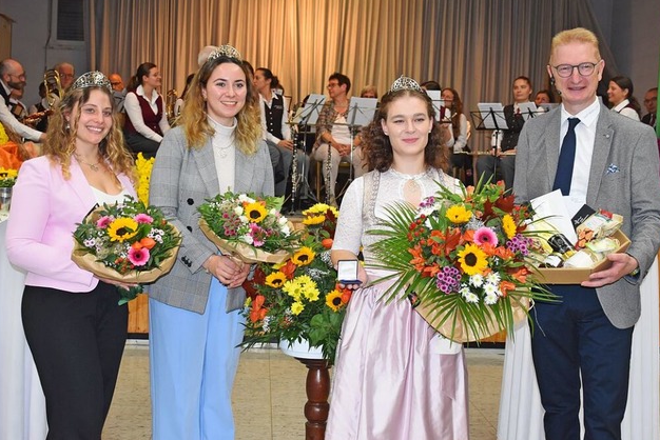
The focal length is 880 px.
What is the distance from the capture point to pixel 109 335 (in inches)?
121

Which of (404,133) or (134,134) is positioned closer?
(404,133)

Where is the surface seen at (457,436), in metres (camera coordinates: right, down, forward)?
(0.43, 0.73, 2.98)

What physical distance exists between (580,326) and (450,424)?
0.61m

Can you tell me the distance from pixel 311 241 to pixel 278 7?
426 inches

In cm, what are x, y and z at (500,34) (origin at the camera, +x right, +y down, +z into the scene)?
(281, -307, 1452)

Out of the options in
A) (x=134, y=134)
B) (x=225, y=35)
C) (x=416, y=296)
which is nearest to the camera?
(x=416, y=296)

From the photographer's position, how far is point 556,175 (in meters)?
3.26

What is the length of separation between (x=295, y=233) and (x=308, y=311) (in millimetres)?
430

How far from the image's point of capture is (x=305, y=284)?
11.7ft

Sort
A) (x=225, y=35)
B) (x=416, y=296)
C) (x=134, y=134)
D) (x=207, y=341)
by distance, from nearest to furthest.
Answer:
(x=416, y=296), (x=207, y=341), (x=134, y=134), (x=225, y=35)

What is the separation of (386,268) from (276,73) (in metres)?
11.6

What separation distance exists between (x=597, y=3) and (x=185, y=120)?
1244 centimetres

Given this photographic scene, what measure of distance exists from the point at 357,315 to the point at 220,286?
593 mm

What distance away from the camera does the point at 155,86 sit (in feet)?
30.5

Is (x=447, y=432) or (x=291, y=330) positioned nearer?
(x=447, y=432)

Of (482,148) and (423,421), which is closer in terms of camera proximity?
(423,421)

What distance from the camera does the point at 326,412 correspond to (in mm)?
3686

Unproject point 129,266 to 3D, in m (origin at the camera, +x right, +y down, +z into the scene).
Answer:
(-0.65, 0.15, 2.86)

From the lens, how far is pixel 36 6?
1385 centimetres

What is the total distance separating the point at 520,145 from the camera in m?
3.43

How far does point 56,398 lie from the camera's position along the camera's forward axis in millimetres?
2913

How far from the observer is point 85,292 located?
9.77ft
